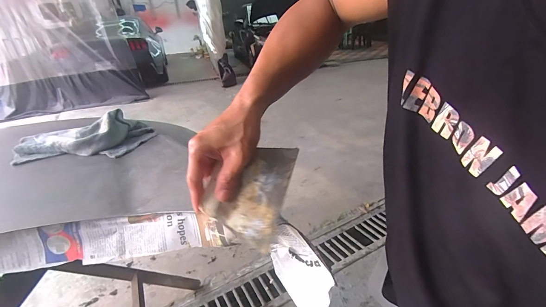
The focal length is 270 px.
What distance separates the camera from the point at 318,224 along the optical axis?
1.725 meters

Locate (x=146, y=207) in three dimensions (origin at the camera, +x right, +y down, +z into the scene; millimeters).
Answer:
(-209, 89, 452)

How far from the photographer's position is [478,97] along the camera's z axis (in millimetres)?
205

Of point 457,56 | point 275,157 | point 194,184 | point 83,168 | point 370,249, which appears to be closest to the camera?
point 457,56

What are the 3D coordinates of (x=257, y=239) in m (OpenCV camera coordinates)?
(-0.019, 0.107, 0.343)

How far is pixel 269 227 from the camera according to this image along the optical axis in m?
0.346

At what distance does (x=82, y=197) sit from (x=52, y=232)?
70 mm

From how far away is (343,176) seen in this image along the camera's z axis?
214.4cm

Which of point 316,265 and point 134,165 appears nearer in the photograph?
point 316,265

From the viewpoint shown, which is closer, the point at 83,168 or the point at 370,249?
the point at 83,168

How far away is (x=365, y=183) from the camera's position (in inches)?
79.99

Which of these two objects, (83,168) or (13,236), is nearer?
(13,236)

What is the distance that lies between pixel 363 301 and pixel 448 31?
1301 mm

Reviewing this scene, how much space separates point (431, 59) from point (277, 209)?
0.233m

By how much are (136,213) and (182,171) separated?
4.45 inches

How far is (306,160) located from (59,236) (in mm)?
2059

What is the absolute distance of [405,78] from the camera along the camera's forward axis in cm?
26.5

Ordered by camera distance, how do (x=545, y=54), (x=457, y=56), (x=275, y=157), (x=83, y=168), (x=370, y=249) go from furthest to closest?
(x=370, y=249), (x=83, y=168), (x=275, y=157), (x=457, y=56), (x=545, y=54)

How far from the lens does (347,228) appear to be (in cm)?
168.3

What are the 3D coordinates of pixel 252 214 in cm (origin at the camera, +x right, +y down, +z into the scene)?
(-2.6, 7.8, 34.7)

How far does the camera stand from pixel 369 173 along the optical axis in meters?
2.155

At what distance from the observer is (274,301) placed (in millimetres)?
1268

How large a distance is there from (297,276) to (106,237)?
0.315 m
